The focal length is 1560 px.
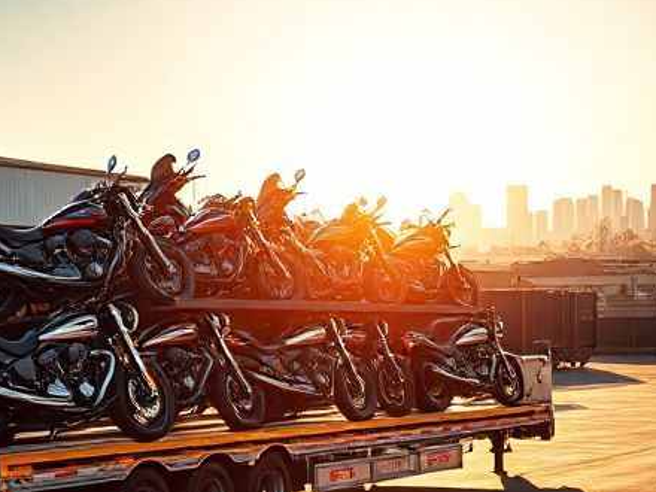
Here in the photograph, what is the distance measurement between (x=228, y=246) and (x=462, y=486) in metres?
5.68

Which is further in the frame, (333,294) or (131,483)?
(333,294)

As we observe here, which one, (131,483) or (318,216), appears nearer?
(131,483)

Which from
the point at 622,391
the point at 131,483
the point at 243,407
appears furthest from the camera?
the point at 622,391

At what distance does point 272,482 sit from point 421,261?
607 centimetres

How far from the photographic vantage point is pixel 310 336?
17.8 metres

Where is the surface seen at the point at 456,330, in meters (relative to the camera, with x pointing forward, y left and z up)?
(21.20, -1.75, -1.14)

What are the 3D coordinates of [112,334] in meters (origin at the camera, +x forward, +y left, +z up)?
(14.47, 2.00, -0.82)

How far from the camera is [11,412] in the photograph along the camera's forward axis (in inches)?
524

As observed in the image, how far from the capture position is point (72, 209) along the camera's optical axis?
48.4 ft

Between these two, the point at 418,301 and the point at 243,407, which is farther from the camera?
the point at 418,301

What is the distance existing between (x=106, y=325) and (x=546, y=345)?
12353 mm

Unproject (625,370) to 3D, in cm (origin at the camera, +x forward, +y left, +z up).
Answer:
(6209, -1180, -494)

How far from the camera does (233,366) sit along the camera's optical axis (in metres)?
16.1

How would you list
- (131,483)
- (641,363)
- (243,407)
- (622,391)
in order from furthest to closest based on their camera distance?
(641,363), (622,391), (243,407), (131,483)

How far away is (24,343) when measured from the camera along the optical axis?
13629 mm

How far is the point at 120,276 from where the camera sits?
48.7 feet

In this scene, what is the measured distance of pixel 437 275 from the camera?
70.1 ft

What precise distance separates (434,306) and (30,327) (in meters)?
7.83

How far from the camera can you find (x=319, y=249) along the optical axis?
1880 cm

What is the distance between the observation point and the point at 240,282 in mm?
17046

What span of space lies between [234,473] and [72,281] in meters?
2.55

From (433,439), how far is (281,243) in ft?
10.3
